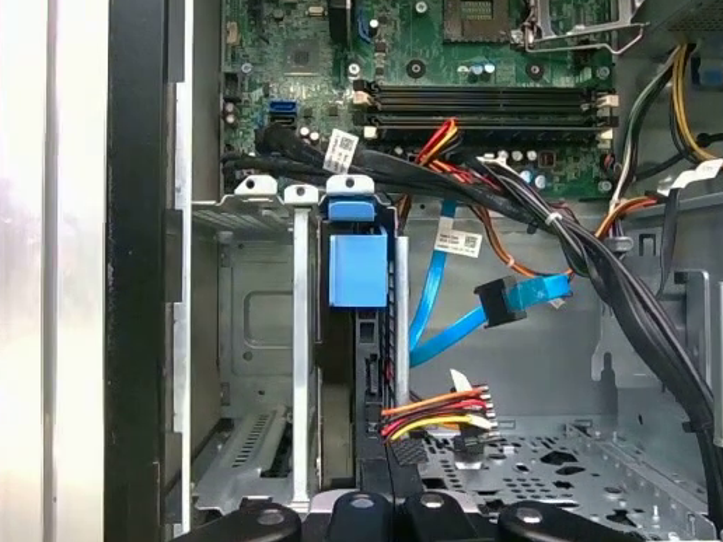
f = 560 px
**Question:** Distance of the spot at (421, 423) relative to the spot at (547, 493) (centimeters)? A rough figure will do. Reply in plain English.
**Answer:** A straight line from the spot at (547, 493) to the spot at (421, 423) would be 11 centimeters long.

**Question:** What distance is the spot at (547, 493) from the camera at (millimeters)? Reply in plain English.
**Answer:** In this image, the depth of the spot at (547, 493) is roughly 270 millimeters.

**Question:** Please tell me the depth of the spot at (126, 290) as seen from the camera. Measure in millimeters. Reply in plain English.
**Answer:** In this image, the depth of the spot at (126, 290) is roughly 182 millimeters.

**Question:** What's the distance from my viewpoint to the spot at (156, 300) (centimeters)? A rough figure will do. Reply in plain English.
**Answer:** The camera is separated from the spot at (156, 300) by 18 centimeters.

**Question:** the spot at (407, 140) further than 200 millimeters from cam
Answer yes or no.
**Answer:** Yes

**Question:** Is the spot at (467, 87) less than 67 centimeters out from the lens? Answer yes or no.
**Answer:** Yes

